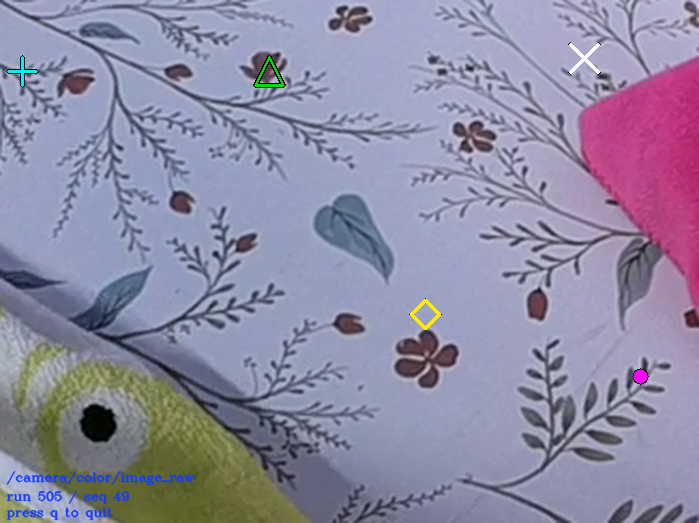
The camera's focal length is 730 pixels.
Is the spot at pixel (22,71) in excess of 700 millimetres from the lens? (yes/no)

No.

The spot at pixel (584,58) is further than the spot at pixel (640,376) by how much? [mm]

65 millimetres.

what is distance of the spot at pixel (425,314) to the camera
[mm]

204 millimetres.

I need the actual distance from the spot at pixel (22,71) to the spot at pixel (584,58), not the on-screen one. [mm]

218 millimetres.

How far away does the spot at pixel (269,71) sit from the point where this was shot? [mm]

258 millimetres.

